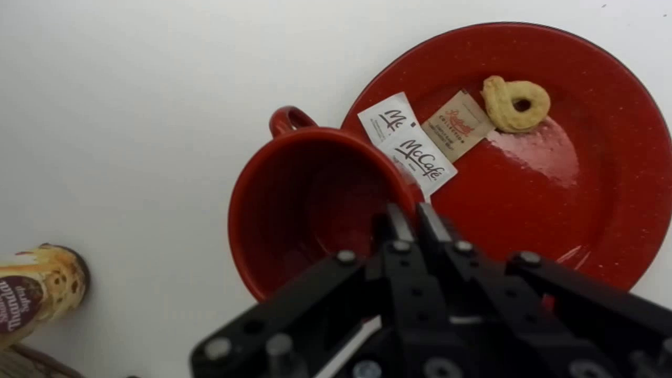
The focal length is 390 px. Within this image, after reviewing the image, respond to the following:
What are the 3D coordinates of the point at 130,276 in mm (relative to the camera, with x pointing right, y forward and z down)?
(-217, 406, 92)

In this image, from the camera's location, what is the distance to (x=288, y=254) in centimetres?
23.6

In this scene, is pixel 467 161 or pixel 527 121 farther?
pixel 467 161

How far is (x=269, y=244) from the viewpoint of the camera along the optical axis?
0.222m

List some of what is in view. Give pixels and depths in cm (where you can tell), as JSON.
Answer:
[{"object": "tan sachet", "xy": [458, 125], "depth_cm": 32.0}, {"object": "yellow bottle", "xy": [46, 294], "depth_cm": 35.7}, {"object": "ring-shaped biscuit", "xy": [507, 116]}]

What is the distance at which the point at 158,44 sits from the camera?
0.363m

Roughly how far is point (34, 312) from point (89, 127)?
0.180 m

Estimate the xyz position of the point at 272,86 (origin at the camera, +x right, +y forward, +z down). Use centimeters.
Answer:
(-5.9, 34.9, -9.4)

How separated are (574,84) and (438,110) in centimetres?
10.1

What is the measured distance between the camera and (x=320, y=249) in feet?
0.833

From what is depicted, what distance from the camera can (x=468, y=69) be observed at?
30.4cm

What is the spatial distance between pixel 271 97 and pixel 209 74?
6.4 cm

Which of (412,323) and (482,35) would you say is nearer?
(412,323)

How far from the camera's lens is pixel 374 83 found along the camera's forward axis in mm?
311

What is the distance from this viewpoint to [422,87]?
0.312 m

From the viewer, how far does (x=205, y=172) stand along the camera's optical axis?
37.3 cm

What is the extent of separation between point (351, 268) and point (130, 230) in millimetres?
356

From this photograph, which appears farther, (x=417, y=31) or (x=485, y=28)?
(x=417, y=31)
